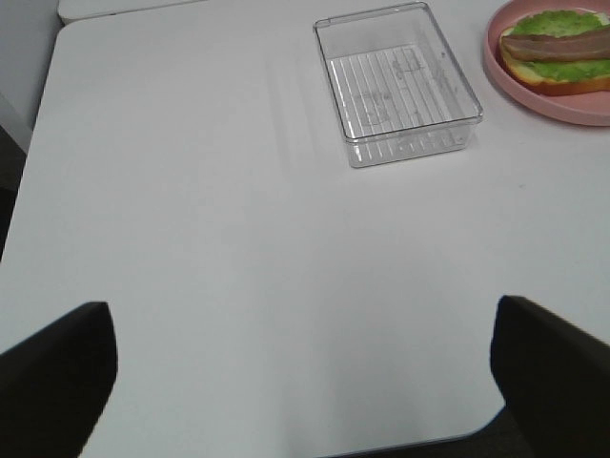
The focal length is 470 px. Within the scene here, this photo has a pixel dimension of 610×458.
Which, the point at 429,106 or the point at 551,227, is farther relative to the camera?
the point at 429,106

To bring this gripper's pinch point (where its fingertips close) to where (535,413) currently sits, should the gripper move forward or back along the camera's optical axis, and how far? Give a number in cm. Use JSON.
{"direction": "back", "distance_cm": 1.8}

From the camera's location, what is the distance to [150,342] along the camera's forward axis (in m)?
0.394

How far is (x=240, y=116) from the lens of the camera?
534 mm

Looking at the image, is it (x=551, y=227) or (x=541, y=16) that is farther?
(x=541, y=16)

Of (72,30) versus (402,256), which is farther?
(72,30)

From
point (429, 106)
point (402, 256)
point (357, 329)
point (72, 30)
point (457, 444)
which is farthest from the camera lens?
point (72, 30)

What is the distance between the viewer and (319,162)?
0.487 metres

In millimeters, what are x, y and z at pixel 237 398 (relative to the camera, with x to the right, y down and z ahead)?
(-50, 146, 363)

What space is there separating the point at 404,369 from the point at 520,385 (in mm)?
270

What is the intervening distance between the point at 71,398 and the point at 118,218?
0.394 meters

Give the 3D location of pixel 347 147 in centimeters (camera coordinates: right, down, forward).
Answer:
(4.3, -5.9, 45.9)

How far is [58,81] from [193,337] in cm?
39.8

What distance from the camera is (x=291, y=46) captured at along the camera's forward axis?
59.5cm

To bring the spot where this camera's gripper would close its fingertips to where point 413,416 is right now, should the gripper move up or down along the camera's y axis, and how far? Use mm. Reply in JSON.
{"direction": "down", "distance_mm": 120}

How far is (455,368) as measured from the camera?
0.361 meters

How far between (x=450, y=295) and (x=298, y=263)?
0.433 ft

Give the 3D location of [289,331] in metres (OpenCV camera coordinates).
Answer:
(-0.011, 0.102, 0.389)

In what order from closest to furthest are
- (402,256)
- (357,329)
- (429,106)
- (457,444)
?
1. (457,444)
2. (357,329)
3. (402,256)
4. (429,106)

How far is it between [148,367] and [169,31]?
17.55 inches

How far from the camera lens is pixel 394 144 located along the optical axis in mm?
453

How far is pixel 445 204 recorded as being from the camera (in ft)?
1.461

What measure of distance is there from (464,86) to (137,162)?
34.7 cm

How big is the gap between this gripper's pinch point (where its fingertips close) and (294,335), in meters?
0.275

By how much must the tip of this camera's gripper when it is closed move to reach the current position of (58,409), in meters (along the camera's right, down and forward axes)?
(-0.049, 0.008, -0.026)

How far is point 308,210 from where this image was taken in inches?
17.92

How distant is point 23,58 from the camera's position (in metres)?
0.583
